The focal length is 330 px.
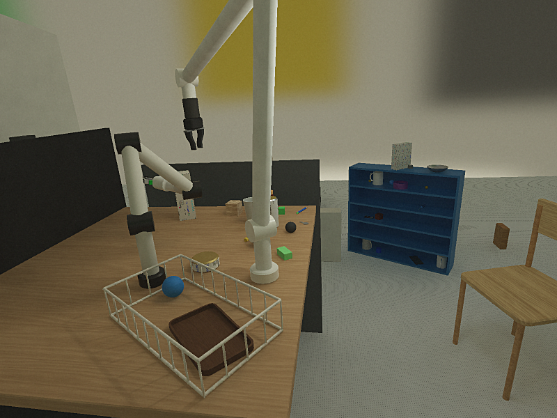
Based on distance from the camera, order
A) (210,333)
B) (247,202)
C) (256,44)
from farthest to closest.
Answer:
1. (247,202)
2. (210,333)
3. (256,44)

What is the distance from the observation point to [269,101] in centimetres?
72.0

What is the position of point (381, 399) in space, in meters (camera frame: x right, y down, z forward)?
(0.504, 0.934, 1.600)

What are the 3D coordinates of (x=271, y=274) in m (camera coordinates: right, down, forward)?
(-0.018, 0.181, 0.908)

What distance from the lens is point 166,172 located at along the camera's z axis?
3.358ft

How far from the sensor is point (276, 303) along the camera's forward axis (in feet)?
2.251

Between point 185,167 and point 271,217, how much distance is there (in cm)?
110.7

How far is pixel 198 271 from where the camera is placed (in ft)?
3.257

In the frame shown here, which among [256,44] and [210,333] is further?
[210,333]

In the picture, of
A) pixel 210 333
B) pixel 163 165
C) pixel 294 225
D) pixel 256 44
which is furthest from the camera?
pixel 294 225

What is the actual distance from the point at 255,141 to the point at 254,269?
36.8 cm

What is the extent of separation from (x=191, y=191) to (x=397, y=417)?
1387mm

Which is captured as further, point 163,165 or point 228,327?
point 163,165

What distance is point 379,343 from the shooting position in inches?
77.00

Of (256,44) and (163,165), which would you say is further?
(163,165)

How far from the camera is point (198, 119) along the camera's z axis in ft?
4.059

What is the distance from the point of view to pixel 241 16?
2.445 ft

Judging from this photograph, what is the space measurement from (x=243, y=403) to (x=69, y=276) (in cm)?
76.8

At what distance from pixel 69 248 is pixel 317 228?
1.183 metres

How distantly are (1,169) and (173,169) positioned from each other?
570 millimetres

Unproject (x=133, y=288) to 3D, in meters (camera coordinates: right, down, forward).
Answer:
(-0.416, 0.227, 0.935)

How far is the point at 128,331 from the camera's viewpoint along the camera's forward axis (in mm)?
746

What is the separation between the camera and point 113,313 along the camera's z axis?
0.813m
